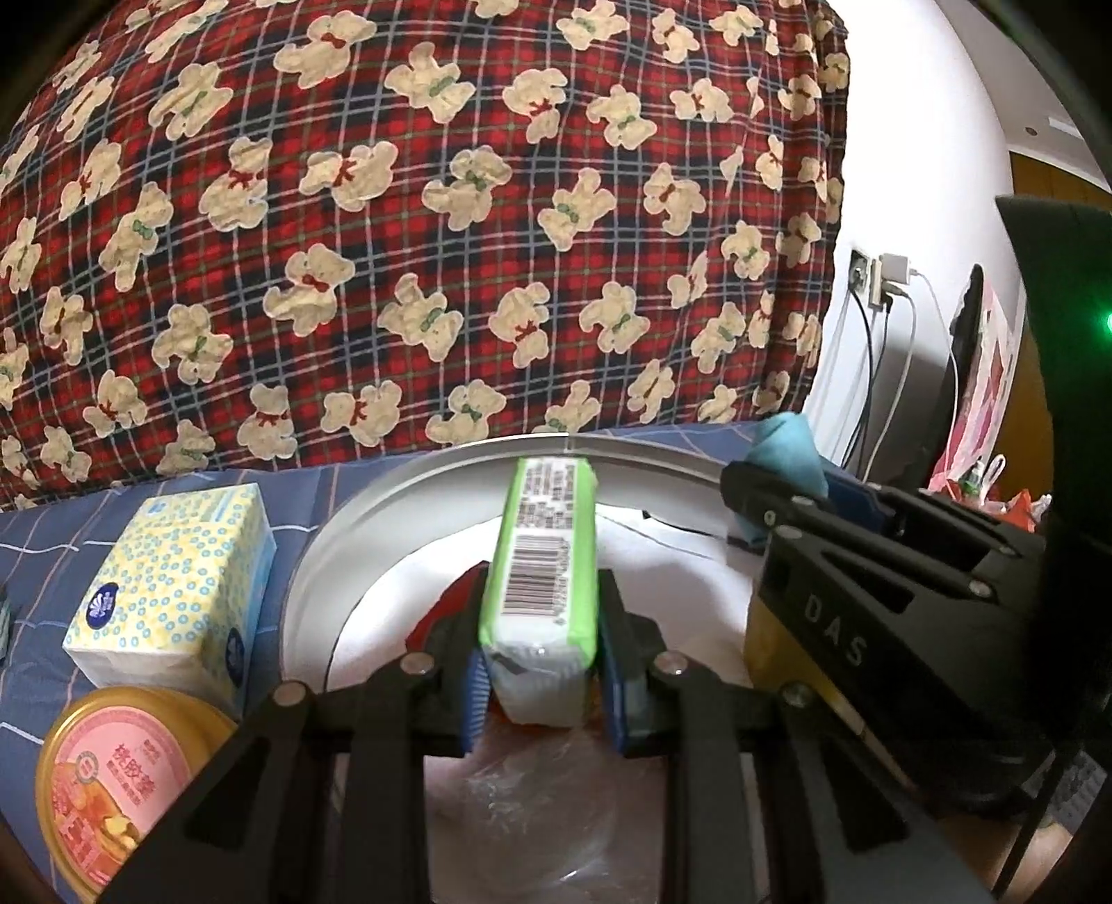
The tissue pack seen at [538, 626] has a width of 2.5 centimeters.
